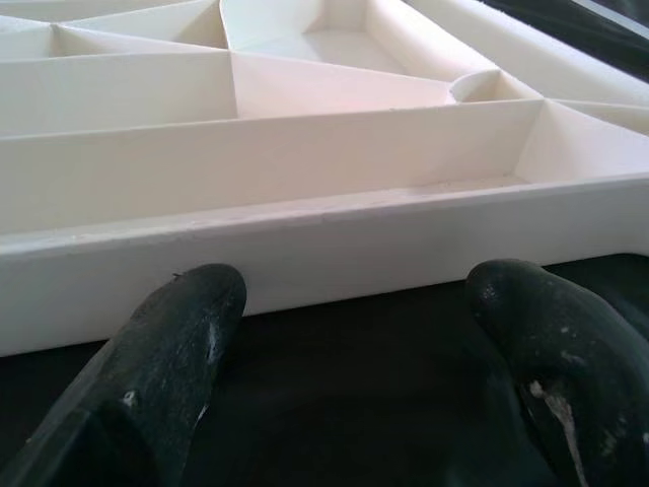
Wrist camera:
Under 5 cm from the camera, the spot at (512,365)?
no
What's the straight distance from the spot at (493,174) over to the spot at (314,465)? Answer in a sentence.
The spot at (314,465) lies at a distance from the spot at (493,174) of about 13.0 cm.
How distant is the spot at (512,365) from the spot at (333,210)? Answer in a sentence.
The distance separating the spot at (333,210) and the spot at (512,365) is roughly 4.8 cm.
